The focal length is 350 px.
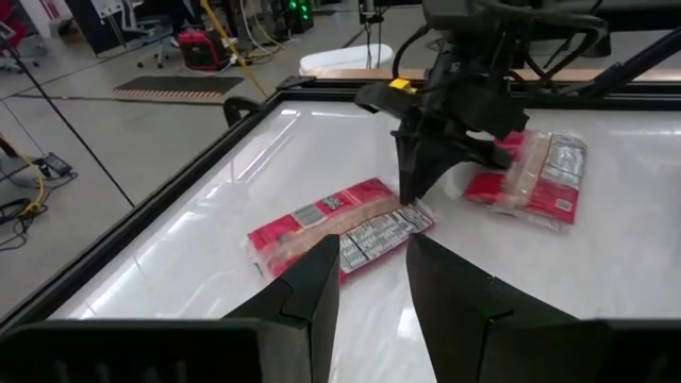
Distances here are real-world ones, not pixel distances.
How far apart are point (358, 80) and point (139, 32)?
16.368 ft

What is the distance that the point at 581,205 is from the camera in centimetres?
34.3

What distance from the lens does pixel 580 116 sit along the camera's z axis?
481 millimetres

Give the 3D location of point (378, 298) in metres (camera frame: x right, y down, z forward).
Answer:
(0.029, 0.086, 0.288)

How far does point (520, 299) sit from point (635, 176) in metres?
0.41

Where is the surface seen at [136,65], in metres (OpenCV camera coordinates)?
(-2.557, -1.604, 4.228)

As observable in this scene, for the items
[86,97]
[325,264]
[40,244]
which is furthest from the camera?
[86,97]

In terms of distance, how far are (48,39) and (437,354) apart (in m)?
6.43

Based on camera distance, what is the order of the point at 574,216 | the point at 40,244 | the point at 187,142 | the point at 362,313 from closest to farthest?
the point at 362,313 < the point at 574,216 < the point at 40,244 < the point at 187,142

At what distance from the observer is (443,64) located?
0.32 m

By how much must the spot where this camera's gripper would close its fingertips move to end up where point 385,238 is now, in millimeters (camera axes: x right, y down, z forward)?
(31, 24, 228)

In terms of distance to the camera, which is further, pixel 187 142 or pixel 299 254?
pixel 187 142

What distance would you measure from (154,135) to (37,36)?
3.57 m

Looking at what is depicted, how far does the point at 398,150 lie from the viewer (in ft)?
1.18

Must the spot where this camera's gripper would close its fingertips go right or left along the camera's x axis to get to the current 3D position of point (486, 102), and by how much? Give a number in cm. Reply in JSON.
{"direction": "right", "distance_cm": 11.2}

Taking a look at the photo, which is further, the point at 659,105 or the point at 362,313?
the point at 659,105

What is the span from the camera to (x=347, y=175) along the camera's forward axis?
1.434 feet

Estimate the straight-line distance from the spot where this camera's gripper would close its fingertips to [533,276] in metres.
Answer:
0.24

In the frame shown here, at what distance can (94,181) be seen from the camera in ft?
7.29

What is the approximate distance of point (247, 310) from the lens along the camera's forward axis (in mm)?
62

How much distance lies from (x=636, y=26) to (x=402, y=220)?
0.74 meters

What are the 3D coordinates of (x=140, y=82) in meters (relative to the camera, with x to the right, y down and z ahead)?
(-2.206, -1.227, 3.726)

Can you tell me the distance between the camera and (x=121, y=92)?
3.58m

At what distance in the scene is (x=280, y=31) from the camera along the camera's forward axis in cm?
448.1

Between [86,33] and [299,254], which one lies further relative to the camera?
[86,33]

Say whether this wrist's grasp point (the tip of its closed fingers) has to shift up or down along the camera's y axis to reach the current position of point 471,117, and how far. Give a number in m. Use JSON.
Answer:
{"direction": "up", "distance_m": 0.086}

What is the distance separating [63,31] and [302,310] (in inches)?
253.55
